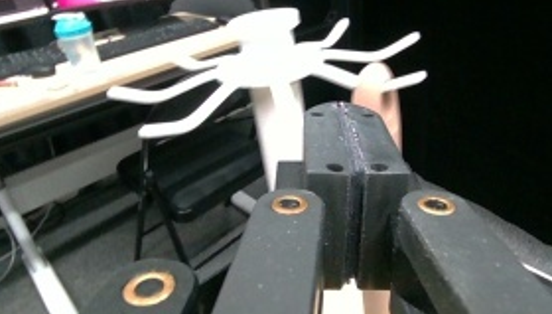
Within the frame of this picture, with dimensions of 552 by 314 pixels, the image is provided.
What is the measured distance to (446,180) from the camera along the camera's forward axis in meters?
1.478

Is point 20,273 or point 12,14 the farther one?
point 20,273

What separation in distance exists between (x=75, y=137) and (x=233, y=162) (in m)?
0.753

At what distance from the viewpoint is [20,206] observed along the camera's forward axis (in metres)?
1.567

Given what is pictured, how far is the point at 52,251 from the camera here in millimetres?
1786

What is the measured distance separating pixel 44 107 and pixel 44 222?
3.496ft

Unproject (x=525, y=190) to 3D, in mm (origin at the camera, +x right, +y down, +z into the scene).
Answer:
(764, 103, 1256)

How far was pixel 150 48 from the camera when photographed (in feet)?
4.605

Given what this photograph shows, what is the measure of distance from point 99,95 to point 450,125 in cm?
105.0

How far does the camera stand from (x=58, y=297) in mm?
1511

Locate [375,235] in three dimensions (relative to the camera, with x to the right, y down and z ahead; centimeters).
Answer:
(2.1, 1.6, 8.8)

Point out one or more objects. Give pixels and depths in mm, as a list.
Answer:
- bottle (75,36): 1165 mm

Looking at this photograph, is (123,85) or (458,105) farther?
(458,105)

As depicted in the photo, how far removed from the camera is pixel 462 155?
138.2 cm

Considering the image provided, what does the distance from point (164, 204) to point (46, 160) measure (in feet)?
2.129

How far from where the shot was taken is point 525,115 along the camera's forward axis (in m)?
1.165

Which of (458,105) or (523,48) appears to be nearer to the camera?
(523,48)

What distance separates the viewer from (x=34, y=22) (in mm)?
1385
